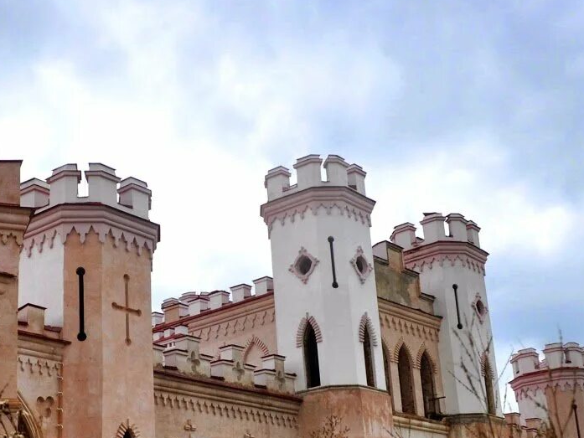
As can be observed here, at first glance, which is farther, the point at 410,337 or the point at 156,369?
the point at 410,337

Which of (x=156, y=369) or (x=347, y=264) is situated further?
(x=347, y=264)

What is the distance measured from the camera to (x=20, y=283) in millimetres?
20412

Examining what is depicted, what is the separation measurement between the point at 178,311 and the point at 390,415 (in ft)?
30.4

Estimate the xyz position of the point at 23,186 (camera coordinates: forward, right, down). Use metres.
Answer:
(20.02, -5.76, -0.70)

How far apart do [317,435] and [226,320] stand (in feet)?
19.5

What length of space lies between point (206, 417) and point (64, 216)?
19.1 feet

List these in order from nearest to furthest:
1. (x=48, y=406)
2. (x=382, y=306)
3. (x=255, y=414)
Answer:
(x=48, y=406)
(x=255, y=414)
(x=382, y=306)

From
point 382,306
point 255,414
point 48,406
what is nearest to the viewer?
point 48,406

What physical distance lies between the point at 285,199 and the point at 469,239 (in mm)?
7750

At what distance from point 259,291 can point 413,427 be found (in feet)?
19.0

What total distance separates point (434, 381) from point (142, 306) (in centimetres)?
1257

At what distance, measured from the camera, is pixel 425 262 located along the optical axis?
30739 millimetres

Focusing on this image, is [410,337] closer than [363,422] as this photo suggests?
No

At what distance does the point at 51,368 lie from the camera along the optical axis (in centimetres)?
1793

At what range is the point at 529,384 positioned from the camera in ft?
127

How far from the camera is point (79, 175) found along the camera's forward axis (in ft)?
65.5

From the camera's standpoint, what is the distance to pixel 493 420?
12.6ft

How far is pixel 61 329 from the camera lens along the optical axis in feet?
60.9

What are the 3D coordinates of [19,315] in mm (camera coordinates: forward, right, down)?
(17835, -5242, 1855)

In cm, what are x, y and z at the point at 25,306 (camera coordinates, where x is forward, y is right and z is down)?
(1796, -516, 170)

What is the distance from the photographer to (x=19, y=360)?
56.6ft

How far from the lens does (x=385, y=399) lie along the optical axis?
24583 mm
